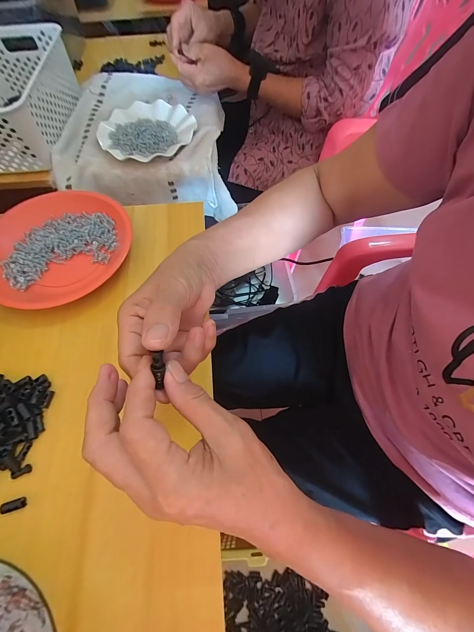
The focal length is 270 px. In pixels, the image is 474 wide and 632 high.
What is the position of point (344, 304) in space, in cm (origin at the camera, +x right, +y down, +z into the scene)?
(17.6, -1.8, 43.9)

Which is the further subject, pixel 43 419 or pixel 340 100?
pixel 340 100

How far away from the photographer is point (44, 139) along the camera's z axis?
474 mm

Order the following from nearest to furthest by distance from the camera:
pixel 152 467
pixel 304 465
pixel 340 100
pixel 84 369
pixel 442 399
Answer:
1. pixel 152 467
2. pixel 442 399
3. pixel 84 369
4. pixel 304 465
5. pixel 340 100

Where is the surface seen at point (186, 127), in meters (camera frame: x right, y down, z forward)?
(-0.100, -0.370, 0.524)

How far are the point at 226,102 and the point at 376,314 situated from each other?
2.279 feet

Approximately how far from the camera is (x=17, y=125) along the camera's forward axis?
0.432 metres

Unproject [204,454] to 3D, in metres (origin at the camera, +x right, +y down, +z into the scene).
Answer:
(-0.019, 0.081, 0.156)

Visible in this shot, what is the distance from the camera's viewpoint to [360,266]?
0.458 metres

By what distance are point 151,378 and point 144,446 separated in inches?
1.61

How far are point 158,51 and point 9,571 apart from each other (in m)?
1.094

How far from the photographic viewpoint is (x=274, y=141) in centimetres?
62.8

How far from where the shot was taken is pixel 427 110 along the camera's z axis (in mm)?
204

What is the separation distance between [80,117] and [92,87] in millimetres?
97

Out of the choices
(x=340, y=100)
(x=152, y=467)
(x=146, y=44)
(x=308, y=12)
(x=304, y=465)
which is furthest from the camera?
(x=146, y=44)

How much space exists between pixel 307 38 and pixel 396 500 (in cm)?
75.9

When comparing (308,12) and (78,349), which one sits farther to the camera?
(308,12)

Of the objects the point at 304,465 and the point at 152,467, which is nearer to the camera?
the point at 152,467

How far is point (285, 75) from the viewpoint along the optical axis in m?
0.561

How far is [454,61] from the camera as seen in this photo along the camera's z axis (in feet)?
0.596

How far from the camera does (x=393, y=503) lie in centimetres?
32.7

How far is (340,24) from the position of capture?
437 millimetres

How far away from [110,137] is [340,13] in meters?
0.442
